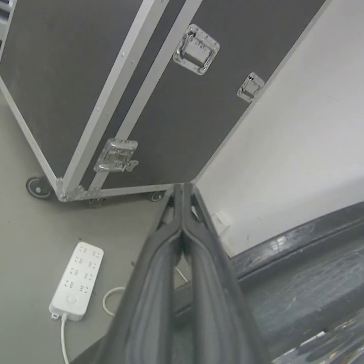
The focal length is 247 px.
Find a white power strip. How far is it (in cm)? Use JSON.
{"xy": [76, 280], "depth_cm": 74.9}
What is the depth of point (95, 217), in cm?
105.5
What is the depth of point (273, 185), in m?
1.081
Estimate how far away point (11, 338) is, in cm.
57.1
